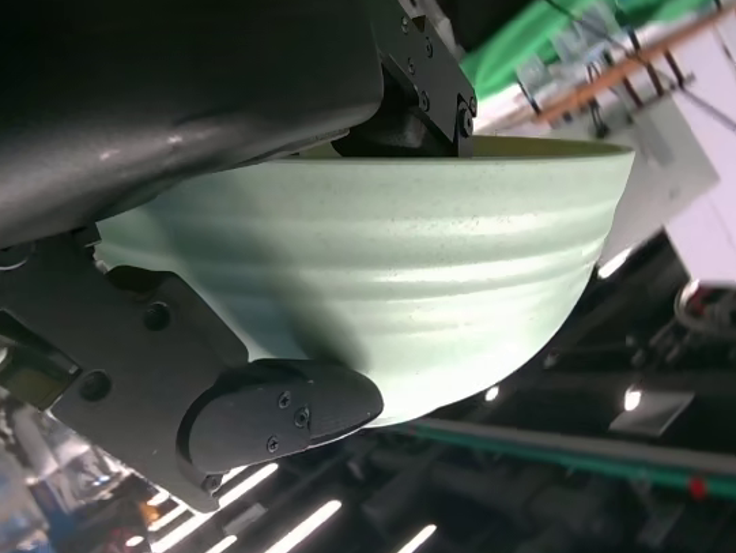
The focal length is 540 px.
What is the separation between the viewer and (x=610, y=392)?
4586 millimetres

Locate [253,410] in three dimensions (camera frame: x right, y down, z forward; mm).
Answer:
(-18, 21, 86)

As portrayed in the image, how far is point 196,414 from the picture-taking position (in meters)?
0.077

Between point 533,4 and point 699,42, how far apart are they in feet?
4.403

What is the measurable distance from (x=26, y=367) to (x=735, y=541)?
4.030 metres

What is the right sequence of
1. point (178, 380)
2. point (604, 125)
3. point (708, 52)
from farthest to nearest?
point (708, 52)
point (604, 125)
point (178, 380)

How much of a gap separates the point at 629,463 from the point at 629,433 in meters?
0.539

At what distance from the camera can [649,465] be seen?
3478 mm

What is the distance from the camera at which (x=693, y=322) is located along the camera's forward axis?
4734mm

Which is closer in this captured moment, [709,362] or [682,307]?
[709,362]

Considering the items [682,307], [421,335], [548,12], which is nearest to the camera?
[421,335]

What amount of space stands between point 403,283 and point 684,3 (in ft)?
4.096

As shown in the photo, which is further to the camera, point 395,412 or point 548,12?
point 548,12

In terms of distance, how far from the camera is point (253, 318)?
103mm

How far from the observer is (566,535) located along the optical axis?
3.796 m

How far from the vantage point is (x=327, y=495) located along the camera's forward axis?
18.594 ft

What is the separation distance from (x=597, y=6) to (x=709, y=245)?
179.9cm

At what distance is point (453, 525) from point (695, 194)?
12.761ft

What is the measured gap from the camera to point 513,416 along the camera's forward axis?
5063 mm

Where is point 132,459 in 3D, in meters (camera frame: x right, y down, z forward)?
(-0.032, 0.025, 0.074)

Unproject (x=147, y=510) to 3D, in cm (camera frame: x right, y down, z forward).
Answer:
(-168.7, 178.8, 420.3)

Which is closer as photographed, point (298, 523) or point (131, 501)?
point (131, 501)

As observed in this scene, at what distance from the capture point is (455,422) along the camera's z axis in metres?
5.282
